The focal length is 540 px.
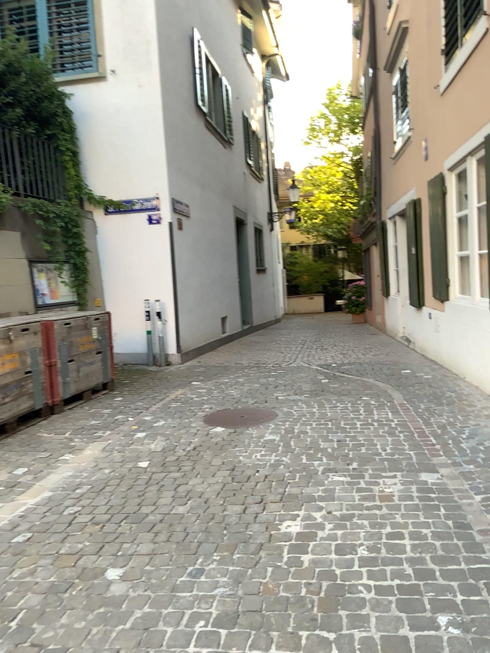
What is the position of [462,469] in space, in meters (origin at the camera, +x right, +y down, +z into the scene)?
(1.26, 0.87, 3.14)

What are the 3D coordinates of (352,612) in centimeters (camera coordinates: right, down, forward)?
(38, 104, 192)

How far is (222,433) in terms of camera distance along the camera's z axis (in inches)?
172

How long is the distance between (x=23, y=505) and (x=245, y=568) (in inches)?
63.9

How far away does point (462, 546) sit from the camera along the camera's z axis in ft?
7.56

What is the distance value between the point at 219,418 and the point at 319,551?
2467 millimetres

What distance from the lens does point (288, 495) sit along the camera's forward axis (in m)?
3.01

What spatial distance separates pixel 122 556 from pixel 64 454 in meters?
1.81

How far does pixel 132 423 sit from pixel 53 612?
2745mm

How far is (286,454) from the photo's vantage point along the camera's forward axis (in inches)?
146

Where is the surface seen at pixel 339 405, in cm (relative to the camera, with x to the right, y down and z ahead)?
(87, 79, 495)

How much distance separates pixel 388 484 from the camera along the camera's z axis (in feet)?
9.85

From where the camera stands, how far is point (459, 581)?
2.05m

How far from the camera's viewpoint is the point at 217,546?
2504mm

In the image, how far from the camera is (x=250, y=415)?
15.8ft

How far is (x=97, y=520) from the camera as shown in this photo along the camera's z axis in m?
2.91
